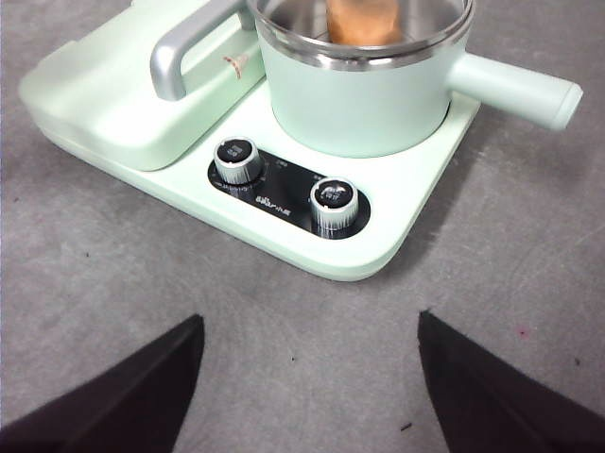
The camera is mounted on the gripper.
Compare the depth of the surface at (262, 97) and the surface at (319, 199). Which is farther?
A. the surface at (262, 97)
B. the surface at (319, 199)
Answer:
A.
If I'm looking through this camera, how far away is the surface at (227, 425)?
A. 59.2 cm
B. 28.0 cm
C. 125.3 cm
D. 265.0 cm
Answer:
B.
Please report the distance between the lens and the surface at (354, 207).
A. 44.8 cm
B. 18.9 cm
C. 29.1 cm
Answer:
C.
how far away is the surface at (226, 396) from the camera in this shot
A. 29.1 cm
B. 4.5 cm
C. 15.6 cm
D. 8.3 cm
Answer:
A.
